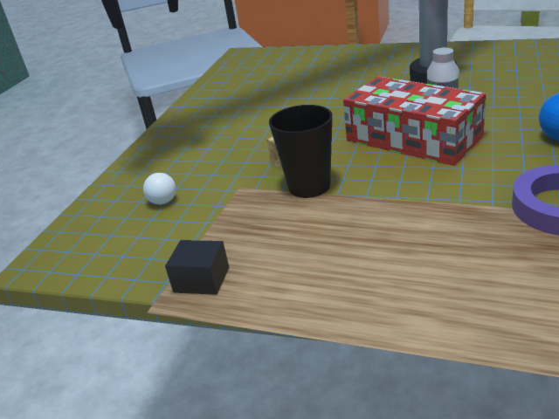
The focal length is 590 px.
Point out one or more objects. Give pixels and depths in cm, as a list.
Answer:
- ball (159, 188): 78.5 cm
- cup (304, 147): 72.3 cm

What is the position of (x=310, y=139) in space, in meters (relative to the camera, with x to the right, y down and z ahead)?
(0.038, -0.085, 0.716)

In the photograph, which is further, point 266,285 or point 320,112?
point 320,112

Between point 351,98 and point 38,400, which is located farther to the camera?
point 38,400

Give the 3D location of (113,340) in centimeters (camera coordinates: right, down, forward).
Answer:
(-42.8, 33.8, 155.3)

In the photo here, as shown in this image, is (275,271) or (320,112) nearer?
(275,271)

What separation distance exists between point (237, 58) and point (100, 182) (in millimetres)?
507

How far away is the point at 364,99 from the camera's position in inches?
33.18

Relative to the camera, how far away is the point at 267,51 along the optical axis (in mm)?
1292

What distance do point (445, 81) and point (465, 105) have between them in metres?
0.11

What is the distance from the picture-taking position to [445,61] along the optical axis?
2.868 feet

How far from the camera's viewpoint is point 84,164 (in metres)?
2.44

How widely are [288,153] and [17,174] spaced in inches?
79.60

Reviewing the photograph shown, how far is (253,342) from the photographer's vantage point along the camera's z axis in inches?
57.96

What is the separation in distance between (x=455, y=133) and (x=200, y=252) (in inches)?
14.41

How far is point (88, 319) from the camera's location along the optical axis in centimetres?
163.4

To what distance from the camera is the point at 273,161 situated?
85.5cm

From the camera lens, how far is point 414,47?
1189mm
